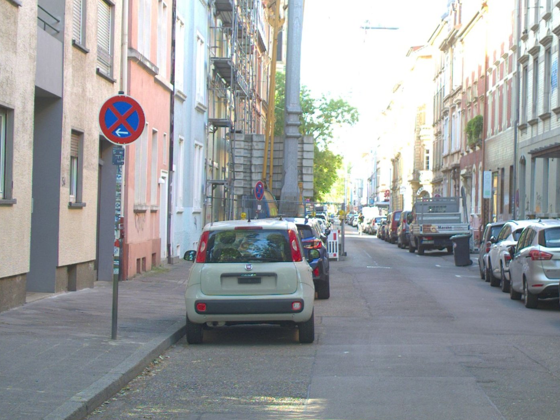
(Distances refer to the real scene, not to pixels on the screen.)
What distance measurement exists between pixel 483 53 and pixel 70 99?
183 feet

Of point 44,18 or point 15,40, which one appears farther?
point 44,18

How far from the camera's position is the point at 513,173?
200 ft

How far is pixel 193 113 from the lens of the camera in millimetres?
40276

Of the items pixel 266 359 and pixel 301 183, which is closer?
pixel 266 359

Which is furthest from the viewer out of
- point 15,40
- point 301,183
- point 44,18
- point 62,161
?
point 301,183

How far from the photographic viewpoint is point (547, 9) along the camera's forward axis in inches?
2033

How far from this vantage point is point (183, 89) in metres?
37.5

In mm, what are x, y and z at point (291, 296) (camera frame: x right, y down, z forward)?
(141, 1044, 16726)

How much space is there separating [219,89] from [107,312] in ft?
87.3

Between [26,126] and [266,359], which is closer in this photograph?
[266,359]

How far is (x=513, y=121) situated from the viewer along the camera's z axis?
202ft

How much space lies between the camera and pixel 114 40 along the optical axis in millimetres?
27064

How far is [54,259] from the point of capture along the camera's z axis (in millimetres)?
22783

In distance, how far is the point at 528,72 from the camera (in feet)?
188

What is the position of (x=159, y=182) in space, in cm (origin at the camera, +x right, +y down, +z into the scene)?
(-284, -65, 3230)

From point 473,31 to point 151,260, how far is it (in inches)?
1976

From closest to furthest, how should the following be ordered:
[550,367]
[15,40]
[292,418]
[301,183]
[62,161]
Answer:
[292,418]
[550,367]
[15,40]
[62,161]
[301,183]

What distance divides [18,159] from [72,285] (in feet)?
14.3

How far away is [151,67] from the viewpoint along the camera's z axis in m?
30.3

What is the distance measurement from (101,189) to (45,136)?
525 cm

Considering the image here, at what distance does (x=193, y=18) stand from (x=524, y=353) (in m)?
25.3

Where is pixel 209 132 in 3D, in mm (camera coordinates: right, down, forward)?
(-2237, -2472, 43743)
